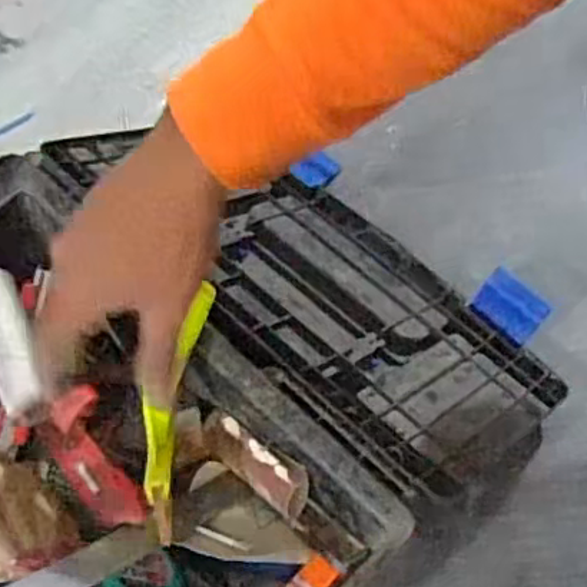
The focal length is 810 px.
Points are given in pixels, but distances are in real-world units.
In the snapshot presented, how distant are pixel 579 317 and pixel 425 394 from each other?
198 millimetres

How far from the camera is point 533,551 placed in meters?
0.594

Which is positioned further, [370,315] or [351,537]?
[370,315]

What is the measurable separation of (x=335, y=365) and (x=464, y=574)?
19.7cm

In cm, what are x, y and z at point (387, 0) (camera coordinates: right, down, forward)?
(4.2, -12.5, 39.0)

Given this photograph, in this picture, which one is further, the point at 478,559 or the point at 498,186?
the point at 498,186

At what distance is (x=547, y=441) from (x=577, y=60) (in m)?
0.365

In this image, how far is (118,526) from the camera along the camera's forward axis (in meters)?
0.523

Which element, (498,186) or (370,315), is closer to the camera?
(370,315)

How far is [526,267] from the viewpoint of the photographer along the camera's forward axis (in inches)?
27.59

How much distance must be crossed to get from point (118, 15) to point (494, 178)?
0.406m

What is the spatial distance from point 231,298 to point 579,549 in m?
0.324

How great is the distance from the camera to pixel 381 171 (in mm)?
740

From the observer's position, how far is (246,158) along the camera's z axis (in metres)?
0.411

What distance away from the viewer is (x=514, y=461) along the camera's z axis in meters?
0.623

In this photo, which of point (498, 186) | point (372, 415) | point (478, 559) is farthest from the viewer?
point (498, 186)

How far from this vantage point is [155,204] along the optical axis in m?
0.438

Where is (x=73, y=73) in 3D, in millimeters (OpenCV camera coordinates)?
(-210, -203, 839)

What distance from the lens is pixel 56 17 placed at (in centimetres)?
86.8

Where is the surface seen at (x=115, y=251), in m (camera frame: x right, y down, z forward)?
(-0.096, -0.020, 0.451)

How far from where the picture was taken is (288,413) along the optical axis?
1.663 ft

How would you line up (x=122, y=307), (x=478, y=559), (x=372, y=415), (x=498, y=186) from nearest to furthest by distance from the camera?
(x=122, y=307)
(x=372, y=415)
(x=478, y=559)
(x=498, y=186)

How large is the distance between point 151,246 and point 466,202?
1.212ft
